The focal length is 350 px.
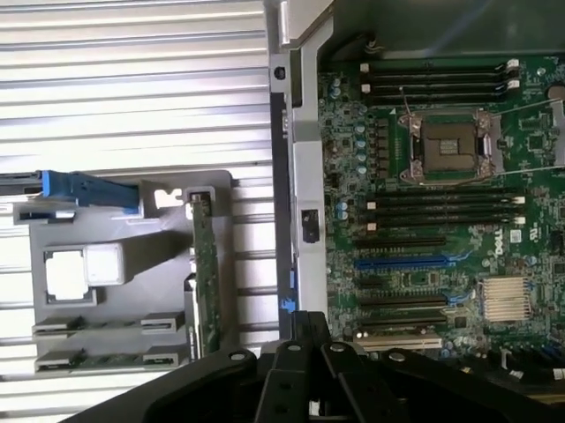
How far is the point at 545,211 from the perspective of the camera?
1.163 ft

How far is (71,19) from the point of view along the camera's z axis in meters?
0.375

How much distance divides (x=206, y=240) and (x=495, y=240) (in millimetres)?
293

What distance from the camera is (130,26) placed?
37.5 cm

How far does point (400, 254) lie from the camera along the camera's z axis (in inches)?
14.00

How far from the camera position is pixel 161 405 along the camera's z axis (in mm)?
77

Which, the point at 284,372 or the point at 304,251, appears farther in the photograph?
the point at 304,251

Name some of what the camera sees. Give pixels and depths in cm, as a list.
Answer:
- gray tray [141,292]: 36.9 cm
- ram [105,327]: 36.0 cm

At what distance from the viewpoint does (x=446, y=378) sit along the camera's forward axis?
0.089 meters

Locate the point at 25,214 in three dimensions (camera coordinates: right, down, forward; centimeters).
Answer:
(-24.9, -0.1, 33.4)

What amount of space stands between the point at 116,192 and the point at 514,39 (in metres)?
0.386

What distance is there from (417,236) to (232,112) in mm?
235

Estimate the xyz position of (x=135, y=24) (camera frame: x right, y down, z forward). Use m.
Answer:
(-0.160, -0.209, 0.375)

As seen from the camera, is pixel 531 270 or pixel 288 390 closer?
pixel 288 390

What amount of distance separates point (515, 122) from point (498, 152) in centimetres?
4.1

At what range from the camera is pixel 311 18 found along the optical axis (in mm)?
209

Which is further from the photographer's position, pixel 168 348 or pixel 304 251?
pixel 168 348

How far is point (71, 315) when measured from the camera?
1.211 feet
